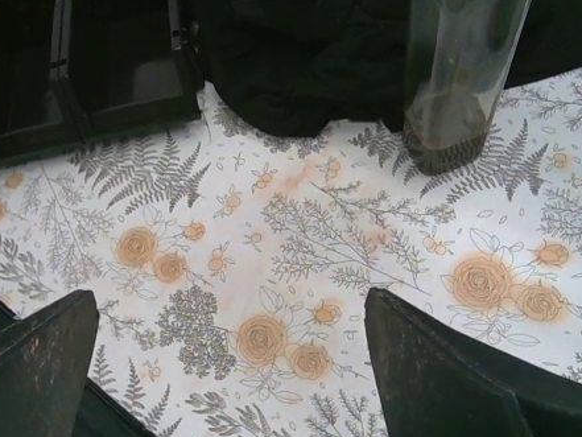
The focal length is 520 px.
teleop check: sideways distance from claw to the black cloth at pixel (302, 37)? Spell it out.
sixty millimetres right
Tool tip moves 800 millimetres along its heading. Still short of the black cloth afterwards?
no
